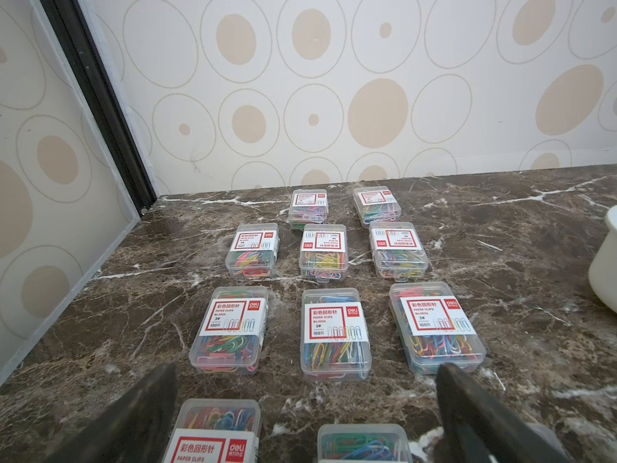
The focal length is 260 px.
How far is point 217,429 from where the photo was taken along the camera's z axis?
15.4cm

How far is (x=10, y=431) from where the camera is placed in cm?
17.9

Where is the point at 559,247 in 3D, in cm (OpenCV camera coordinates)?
(29.1, 1.7, 30.4)

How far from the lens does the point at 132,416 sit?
0.07 meters

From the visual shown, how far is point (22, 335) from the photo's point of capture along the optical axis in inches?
11.00

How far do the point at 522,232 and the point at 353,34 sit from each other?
348 mm

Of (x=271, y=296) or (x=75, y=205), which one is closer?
(x=271, y=296)

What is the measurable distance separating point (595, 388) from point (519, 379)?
4.7 cm

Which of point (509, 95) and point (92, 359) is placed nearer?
point (92, 359)

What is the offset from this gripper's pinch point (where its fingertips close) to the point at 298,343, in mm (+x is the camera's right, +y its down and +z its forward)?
(-7, 40, 127)

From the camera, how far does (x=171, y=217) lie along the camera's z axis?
0.40 meters

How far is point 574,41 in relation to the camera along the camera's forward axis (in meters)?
0.41

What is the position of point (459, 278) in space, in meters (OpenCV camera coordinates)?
(0.157, 0.046, 0.273)

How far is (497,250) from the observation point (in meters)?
0.30

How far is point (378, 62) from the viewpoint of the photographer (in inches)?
16.17

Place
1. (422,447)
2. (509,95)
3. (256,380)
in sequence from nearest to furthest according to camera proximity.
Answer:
(422,447) < (256,380) < (509,95)

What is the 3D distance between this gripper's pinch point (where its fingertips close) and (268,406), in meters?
0.12

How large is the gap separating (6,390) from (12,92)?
291 mm

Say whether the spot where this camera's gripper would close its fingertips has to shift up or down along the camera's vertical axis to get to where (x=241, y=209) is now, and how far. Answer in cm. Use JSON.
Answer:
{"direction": "up", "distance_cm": 8.2}

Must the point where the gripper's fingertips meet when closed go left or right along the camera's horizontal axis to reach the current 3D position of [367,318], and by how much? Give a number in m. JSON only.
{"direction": "right", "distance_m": 0.055}

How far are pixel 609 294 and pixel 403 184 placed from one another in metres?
0.27

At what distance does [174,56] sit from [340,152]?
0.30 meters

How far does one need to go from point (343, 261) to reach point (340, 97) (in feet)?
0.95

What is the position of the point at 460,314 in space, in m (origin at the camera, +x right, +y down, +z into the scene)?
(0.120, 0.062, 0.207)

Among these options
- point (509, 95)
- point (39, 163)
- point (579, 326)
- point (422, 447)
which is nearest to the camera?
point (422, 447)

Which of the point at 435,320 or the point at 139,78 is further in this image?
the point at 139,78

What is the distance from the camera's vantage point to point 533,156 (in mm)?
502
